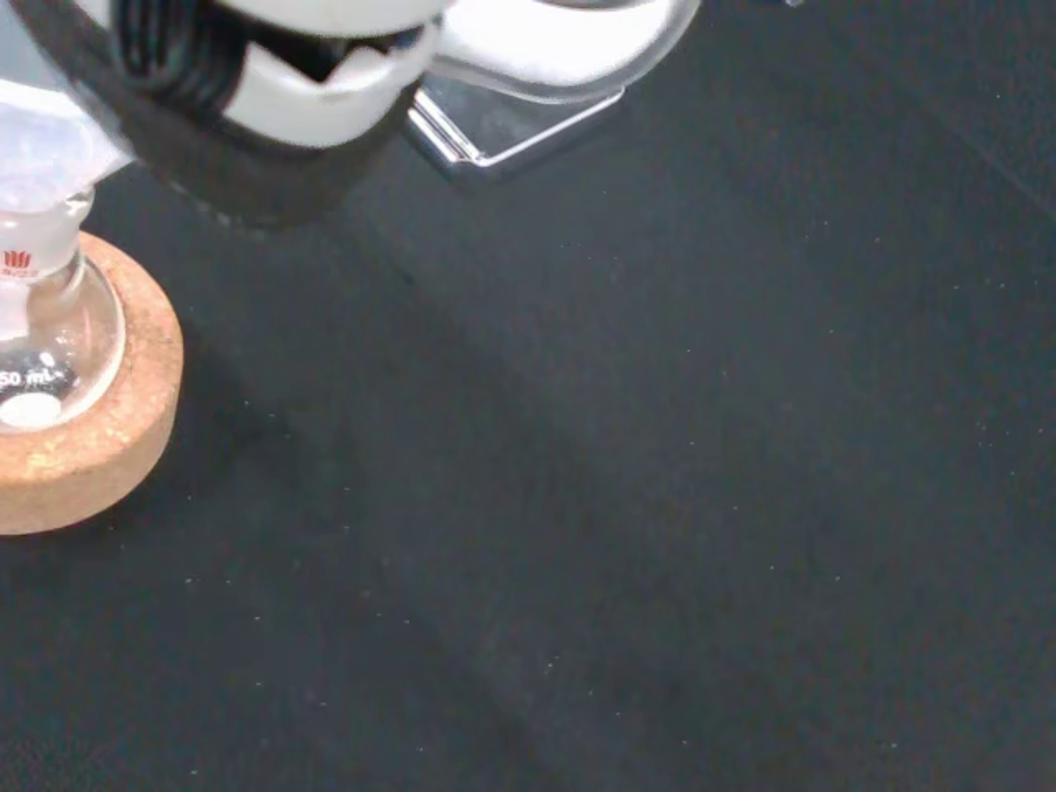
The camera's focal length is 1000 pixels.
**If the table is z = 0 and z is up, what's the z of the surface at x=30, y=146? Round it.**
13 cm.

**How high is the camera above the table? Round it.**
26 cm.

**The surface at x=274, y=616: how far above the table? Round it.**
0 cm.

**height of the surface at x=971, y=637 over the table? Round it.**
0 cm.

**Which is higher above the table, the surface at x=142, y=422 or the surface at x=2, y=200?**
The surface at x=2, y=200.

